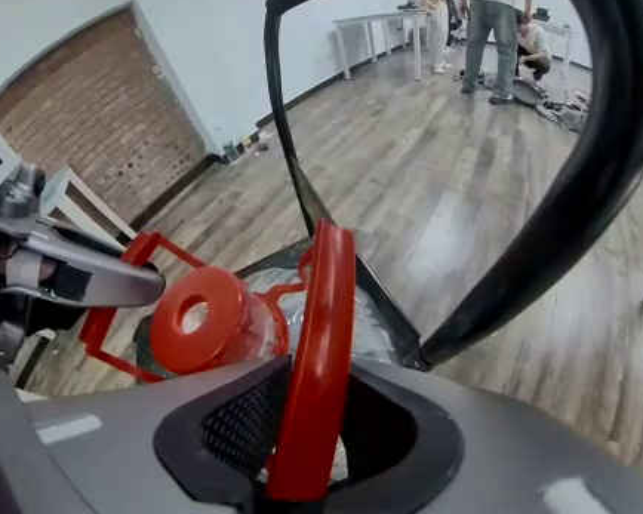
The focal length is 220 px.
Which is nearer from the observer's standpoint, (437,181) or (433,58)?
(437,181)

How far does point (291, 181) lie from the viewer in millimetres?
1304

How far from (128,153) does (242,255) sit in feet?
3.980

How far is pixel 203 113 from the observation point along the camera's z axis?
1312mm

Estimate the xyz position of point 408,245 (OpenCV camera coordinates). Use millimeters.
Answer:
(353, -47, 877)

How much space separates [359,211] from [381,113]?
1.149 m

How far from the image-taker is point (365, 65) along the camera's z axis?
2.641 metres

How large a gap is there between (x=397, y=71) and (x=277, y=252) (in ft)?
9.695

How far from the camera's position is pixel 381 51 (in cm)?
276.7

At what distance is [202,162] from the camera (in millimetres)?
1658

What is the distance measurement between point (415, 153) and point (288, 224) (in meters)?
0.866

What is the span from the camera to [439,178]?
1047 millimetres

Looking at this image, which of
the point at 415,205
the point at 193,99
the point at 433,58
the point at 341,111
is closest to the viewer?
the point at 415,205

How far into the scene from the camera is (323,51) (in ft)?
6.582

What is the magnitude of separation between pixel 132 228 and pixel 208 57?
1400 mm

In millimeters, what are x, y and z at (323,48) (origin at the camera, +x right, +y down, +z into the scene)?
(48, -2405, 1982)

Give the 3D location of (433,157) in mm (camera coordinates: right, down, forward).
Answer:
(651, -568, 1149)

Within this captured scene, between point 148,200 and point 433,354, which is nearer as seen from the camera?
point 433,354

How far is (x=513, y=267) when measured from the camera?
8.3cm

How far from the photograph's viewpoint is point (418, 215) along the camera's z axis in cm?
94.9

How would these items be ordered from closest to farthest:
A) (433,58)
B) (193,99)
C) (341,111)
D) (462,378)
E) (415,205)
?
1. (462,378)
2. (415,205)
3. (193,99)
4. (341,111)
5. (433,58)

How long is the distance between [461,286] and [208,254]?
118.5cm

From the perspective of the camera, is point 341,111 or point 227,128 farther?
point 341,111
